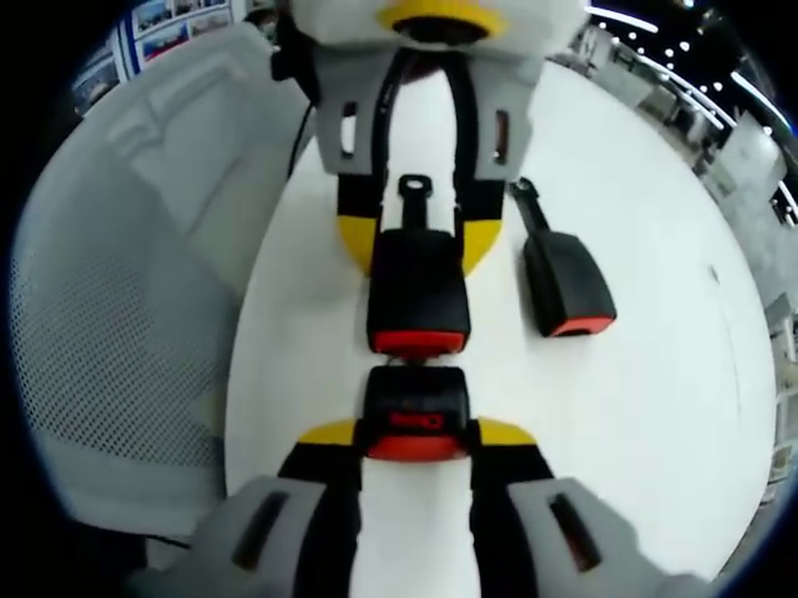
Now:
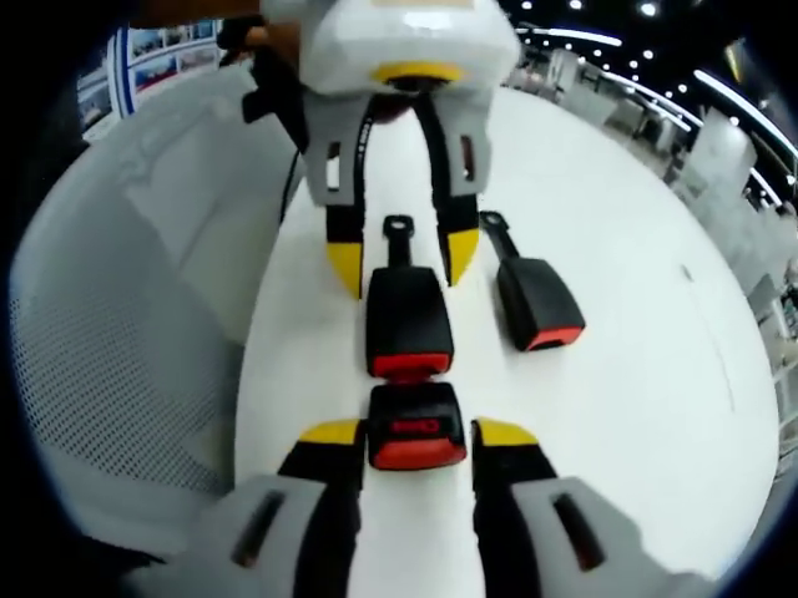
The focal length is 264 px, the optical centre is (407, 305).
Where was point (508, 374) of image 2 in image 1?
[527, 361]
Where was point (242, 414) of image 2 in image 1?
[236, 386]
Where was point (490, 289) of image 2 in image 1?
[516, 263]
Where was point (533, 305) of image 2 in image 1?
[562, 287]
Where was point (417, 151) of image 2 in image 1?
[443, 117]
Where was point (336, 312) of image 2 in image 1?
[342, 278]
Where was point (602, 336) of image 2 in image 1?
[628, 331]
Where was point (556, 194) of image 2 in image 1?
[589, 169]
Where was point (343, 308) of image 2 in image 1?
[350, 274]
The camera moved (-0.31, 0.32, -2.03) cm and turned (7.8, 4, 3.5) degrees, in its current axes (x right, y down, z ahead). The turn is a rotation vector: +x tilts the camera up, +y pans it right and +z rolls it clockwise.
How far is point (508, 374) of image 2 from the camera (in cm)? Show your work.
Match in image 1: (527, 361)
Lens distortion: too large to triangulate
Estimated depth ≈ 16.5 cm
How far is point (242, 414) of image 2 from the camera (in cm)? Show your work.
Match in image 1: (236, 386)
Lens distortion: too large to triangulate
Estimated depth ≈ 13.8 cm
